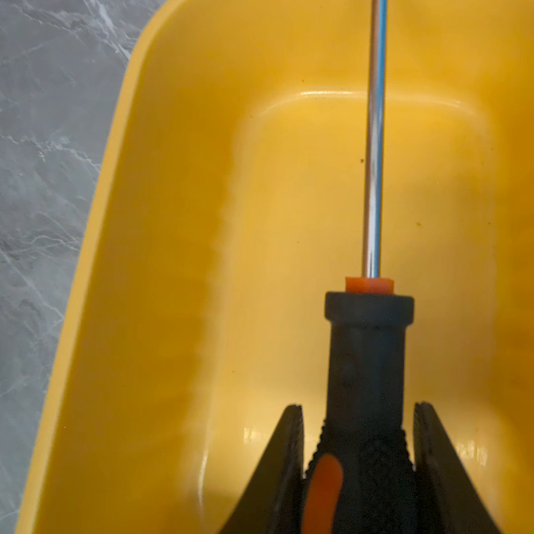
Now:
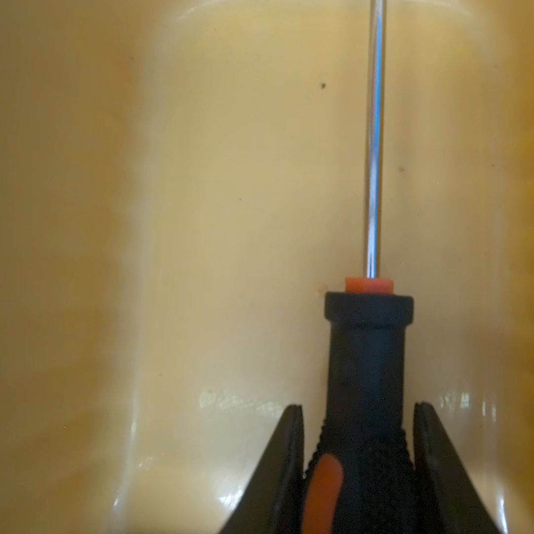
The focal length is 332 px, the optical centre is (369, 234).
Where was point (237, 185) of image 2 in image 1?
[296, 232]
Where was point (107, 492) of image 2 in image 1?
[189, 458]
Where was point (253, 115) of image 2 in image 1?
[310, 181]
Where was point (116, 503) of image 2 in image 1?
[194, 468]
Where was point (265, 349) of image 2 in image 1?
[310, 356]
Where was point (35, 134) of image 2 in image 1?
[174, 196]
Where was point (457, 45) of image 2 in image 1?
[462, 133]
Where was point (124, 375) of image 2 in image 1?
[207, 369]
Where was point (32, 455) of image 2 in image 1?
[151, 417]
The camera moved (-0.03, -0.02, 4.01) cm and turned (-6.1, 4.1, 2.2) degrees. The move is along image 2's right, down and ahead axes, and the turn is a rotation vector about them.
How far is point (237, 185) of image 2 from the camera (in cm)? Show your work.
Same point in image 1: (296, 232)
Lens distortion: small
With the camera's turn undone = (296, 232) rotated by (6.1, -4.1, -2.2) degrees = (269, 199)
Disparity in x = 269 - 237 = 32 px
Pixels from centre = 269 - 369 = -100 px
Depth = (focal length * move right - pixels from centre * move ahead) / disparity = (332 * (-0.03) - (-100) * 4.01) / 32 = (-9.96 - (-401)) / 32 = 391.04 / 32 = 12.2 cm
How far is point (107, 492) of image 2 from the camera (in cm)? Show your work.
Same point in image 1: (189, 458)
Lens distortion: small, but non-square pixels can throw off triangulation
Depth ~ 11.0 cm
